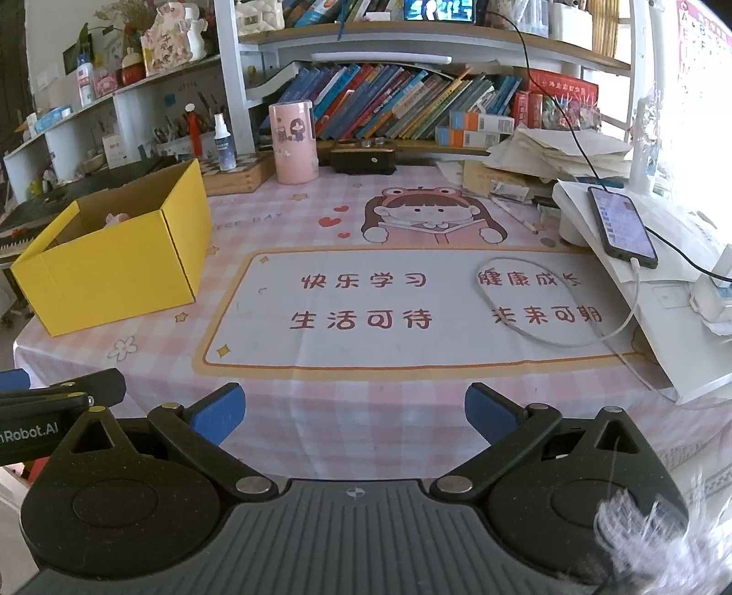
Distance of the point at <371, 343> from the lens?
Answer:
11.7 in or so.
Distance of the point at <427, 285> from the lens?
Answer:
14.1 in or so.
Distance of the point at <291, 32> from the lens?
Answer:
20.9 in or so.
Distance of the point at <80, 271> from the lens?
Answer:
11.2 in or so.
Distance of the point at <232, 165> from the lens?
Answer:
23.7 in or so.
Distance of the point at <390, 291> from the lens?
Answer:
13.8 in or so.
